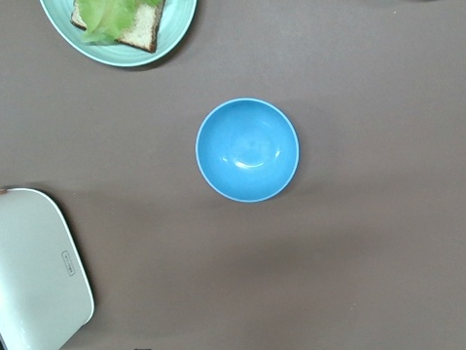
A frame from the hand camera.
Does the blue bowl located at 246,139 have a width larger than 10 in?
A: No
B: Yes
A
